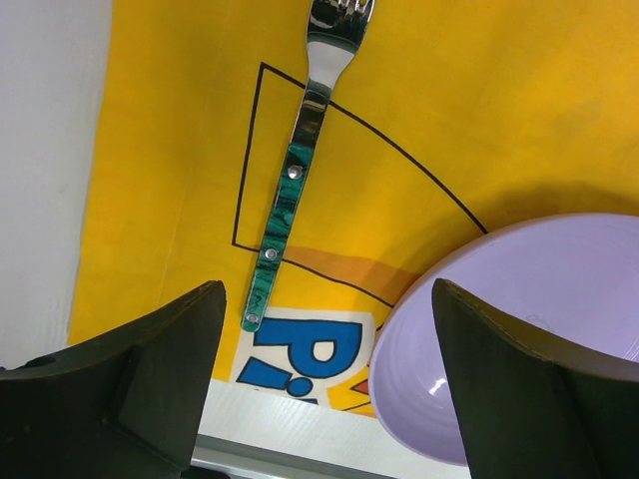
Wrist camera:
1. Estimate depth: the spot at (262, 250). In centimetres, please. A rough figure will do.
roughly 20cm
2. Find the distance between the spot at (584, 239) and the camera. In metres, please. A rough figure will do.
roughly 0.20m
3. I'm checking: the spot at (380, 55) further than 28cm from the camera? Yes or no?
no
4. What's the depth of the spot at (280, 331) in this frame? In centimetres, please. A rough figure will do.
roughly 24cm
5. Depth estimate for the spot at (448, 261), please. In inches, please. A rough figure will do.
roughly 8in
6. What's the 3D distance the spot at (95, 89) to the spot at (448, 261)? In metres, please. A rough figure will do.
roughly 0.18m
